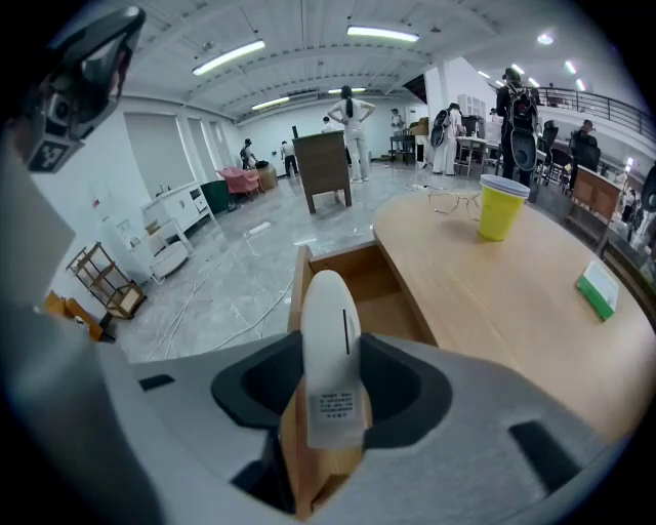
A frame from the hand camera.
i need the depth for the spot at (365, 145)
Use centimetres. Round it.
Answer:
224
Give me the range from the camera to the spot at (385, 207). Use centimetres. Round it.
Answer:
32
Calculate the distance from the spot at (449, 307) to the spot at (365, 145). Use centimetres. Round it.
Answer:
292
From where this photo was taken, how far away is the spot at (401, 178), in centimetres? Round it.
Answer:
243
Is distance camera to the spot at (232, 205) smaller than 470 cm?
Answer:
yes
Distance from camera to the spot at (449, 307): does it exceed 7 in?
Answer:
no
